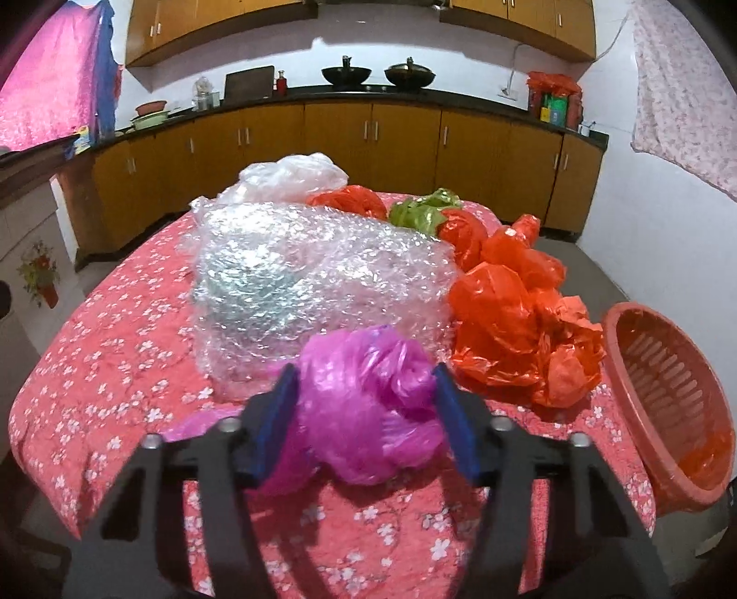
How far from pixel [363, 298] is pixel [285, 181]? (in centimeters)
Roughly 13.8 cm in a straight line.
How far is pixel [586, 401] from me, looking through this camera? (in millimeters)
Close to 147 mm.
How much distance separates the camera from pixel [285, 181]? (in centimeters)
Roughly 22.4 cm.
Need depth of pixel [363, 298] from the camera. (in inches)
It's 6.3 in away.
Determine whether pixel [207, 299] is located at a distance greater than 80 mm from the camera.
yep
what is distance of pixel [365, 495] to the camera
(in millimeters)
Approximately 112 mm.
